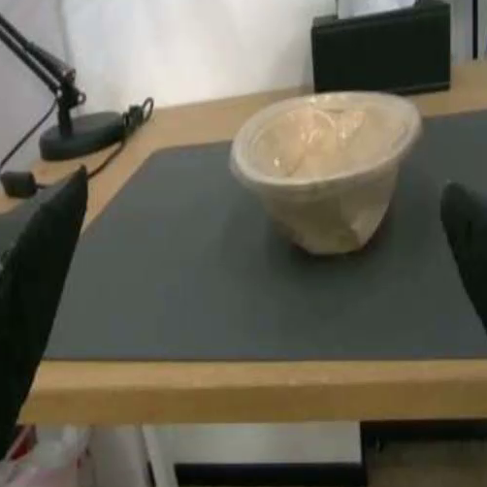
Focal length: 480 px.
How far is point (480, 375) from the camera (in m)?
0.262
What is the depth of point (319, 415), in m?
0.288
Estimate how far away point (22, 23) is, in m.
0.920
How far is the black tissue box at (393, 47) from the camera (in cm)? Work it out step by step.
True span ≈ 19.4 cm
Endpoints: (313, 51), (450, 45)
Span in the image = √((450 - 313)² + (51 - 45)²) = 137 px
Depth = focal length × true span / span in the image = 480 × 19.4 / 137 = 68.0 cm
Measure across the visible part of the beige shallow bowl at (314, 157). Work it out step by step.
True span ≈ 13.5 cm
Endpoints: (243, 126), (393, 191)
Span in the image = √((393 - 243)² + (191 - 126)²) = 163 px
